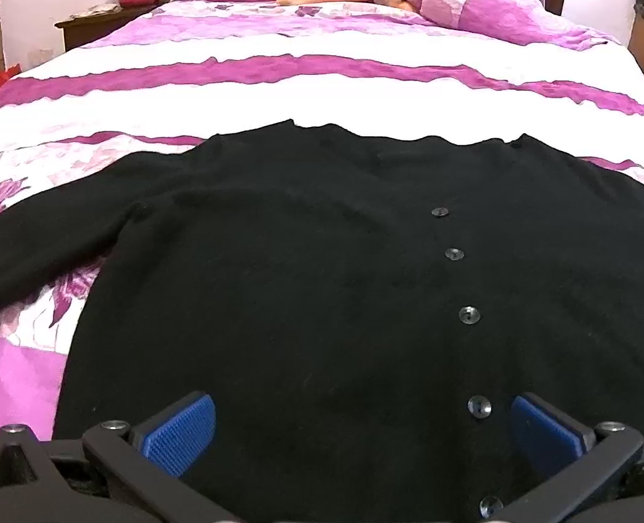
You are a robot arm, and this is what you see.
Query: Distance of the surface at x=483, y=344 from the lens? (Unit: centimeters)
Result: Around 23.3 centimeters
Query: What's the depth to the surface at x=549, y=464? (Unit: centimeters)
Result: Around 9.8 centimeters
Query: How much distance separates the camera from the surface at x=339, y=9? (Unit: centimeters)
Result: Around 133.0 centimeters
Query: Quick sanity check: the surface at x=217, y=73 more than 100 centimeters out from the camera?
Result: Nope
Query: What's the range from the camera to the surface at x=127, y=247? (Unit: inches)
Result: Around 10.3 inches
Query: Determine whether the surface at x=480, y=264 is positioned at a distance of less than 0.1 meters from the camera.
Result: Nope
